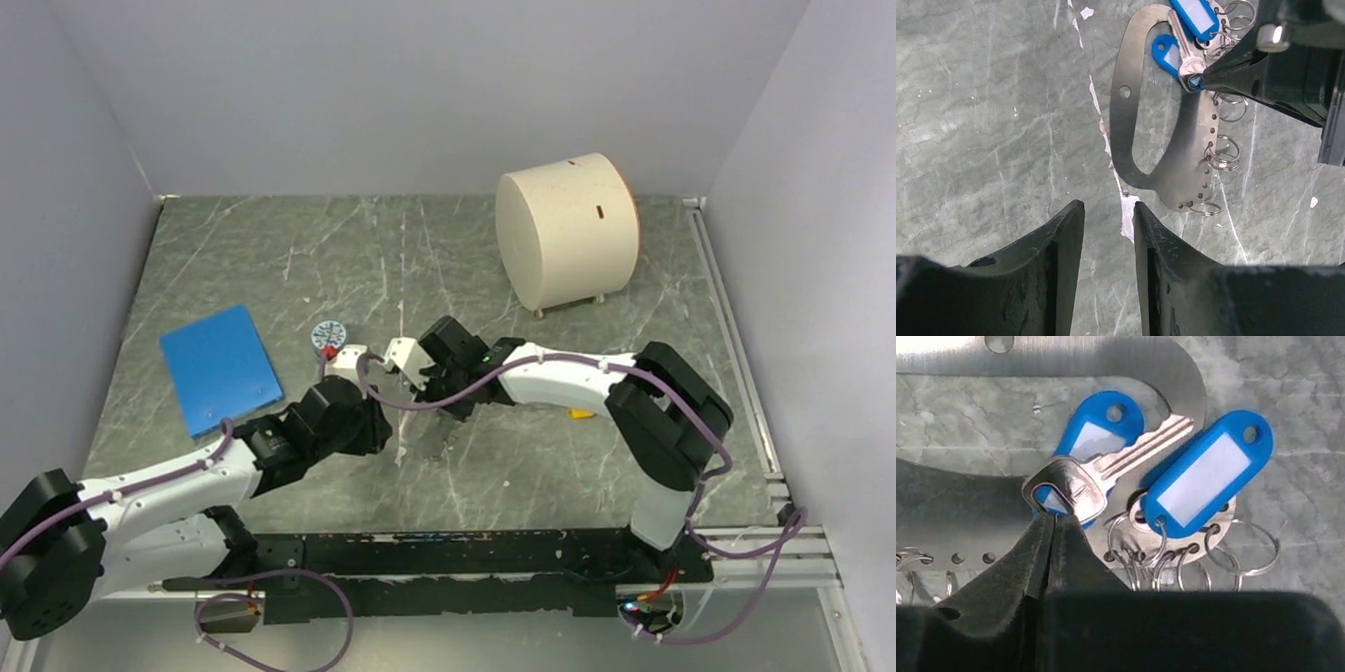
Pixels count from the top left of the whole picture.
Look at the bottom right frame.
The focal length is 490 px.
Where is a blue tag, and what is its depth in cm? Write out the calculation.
Location: (1208, 471)
Edges: (1151, 526), (1265, 419)
Size in pixels = sqrt((1265 - 1151)**2 + (526 - 419)**2) = 156 px
True size ~ 4.8 cm
Depth = focal length * true size / size in pixels = 490 * 4.8 / 156 = 15.1 cm
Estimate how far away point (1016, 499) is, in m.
0.15
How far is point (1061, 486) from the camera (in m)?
0.15
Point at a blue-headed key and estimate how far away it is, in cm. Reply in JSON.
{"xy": [1077, 486], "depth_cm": 15.0}
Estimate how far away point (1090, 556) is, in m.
0.11
